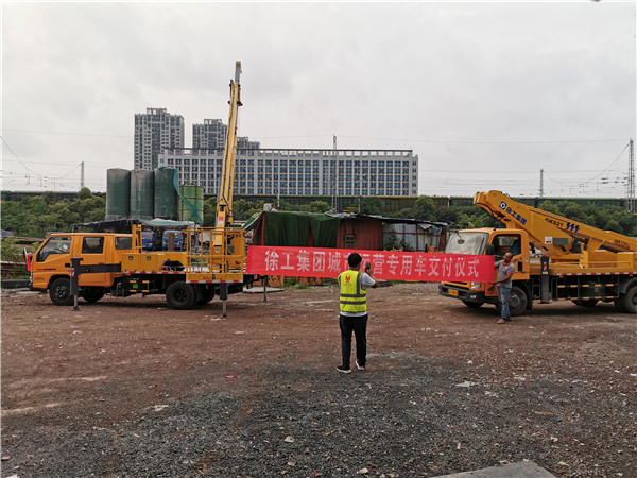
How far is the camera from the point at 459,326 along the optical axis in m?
10.1

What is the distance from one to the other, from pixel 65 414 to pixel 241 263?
7749 mm

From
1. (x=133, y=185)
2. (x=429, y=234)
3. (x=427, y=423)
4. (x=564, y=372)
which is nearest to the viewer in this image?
(x=427, y=423)

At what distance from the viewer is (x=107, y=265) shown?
13547 mm

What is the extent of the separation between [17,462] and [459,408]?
4371 millimetres

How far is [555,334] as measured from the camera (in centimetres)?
927

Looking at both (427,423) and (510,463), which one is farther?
(427,423)

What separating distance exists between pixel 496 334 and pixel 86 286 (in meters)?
11.8

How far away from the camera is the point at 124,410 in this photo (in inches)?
193

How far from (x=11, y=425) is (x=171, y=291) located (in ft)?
27.9

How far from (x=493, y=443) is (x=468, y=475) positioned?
735mm

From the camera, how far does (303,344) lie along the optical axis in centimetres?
817

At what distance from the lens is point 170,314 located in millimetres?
11969

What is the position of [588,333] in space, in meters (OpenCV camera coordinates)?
(5.81, 2.02, 9.38)

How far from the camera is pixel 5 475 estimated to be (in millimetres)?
3551

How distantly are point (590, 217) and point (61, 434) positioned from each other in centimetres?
5435

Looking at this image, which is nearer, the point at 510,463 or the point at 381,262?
the point at 510,463

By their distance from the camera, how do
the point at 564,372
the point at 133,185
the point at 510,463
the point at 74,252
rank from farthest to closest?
1. the point at 133,185
2. the point at 74,252
3. the point at 564,372
4. the point at 510,463

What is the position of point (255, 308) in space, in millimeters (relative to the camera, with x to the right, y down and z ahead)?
(-1929, 2123, 13320)

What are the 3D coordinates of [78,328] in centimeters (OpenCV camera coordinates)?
(-540, 202, 980)

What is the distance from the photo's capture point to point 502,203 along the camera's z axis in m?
12.0

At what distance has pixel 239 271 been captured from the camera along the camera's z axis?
12.5 meters
